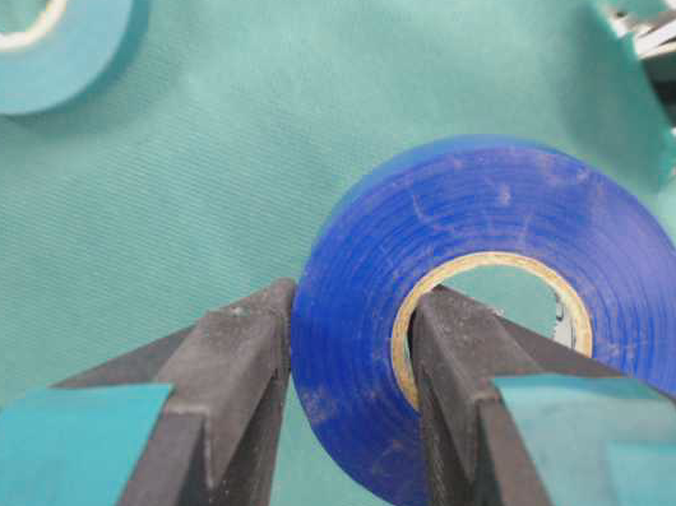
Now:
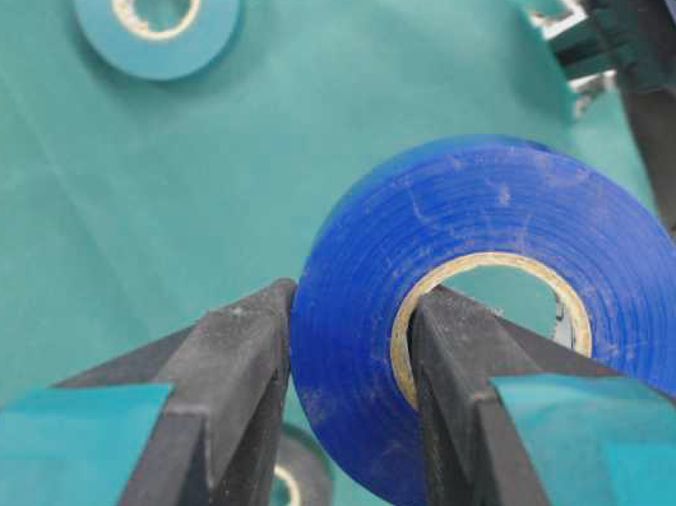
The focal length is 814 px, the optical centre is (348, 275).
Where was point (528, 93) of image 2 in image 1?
[598, 140]
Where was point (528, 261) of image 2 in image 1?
moved
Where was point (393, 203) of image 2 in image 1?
moved
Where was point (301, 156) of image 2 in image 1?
[240, 232]
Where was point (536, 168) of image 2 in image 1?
moved
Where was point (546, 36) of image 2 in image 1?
[636, 51]
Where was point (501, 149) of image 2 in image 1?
moved
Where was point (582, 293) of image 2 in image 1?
moved
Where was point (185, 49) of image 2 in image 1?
[47, 63]
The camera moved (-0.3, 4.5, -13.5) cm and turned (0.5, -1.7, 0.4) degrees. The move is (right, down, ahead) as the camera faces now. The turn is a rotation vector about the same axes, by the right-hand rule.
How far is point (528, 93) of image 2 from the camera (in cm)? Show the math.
Same point in image 1: (598, 140)
Lens distortion: small
Corrected for the turn = (598, 140) rotated by (-0.5, 1.7, -0.4) degrees = (623, 144)
Parallax in x = 623 - 528 = 95 px
Pixels from centre = 623 - 348 = 275 px
Depth = (focal length * move right - pixels from centre * move ahead) / parallax = (814 * (-0.3) - 275 * (-13.5)) / 95 = (-244.2 - (-3712.5)) / 95 = 3468.3 / 95 = 36.5 cm
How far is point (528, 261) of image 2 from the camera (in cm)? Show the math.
Same point in image 1: it moved, so can't triangulate
Estimated depth ≈ 13.5 cm
